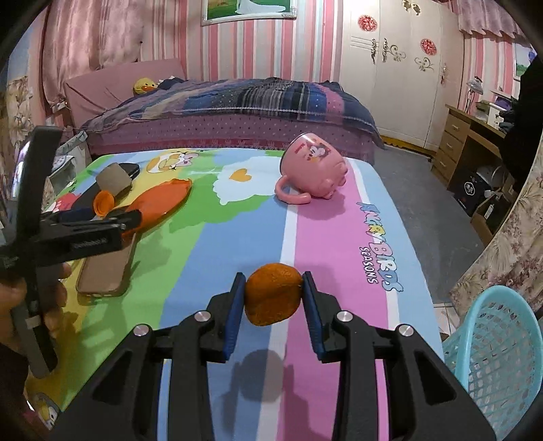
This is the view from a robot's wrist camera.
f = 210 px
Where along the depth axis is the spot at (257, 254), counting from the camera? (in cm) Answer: 21.1 cm
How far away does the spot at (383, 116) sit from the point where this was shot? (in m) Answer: 1.893 m
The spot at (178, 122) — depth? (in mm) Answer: 990 mm
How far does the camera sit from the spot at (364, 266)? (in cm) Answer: 19.7 cm
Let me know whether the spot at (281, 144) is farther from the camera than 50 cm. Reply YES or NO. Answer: YES
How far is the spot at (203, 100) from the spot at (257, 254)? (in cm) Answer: 108.7 cm
